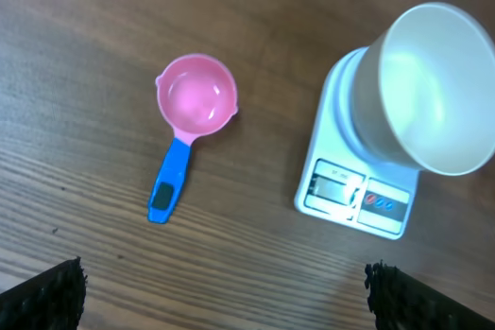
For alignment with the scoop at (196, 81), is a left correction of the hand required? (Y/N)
Y
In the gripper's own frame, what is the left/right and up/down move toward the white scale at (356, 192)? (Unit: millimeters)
right 141 millimeters, then down 104 millimeters
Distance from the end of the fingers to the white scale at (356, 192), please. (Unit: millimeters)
about 293 millimeters
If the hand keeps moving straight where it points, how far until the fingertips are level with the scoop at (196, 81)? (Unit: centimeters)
about 24.5 centimeters
